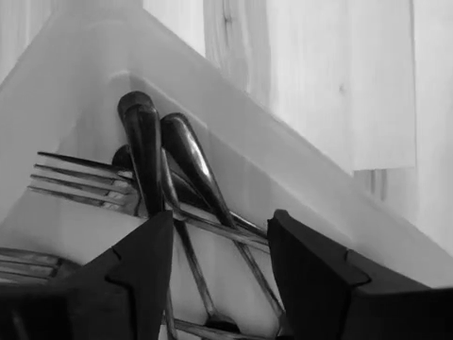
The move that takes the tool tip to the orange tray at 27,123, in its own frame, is 10.3 cm to the left, 2.1 cm up and 7.5 cm forward.
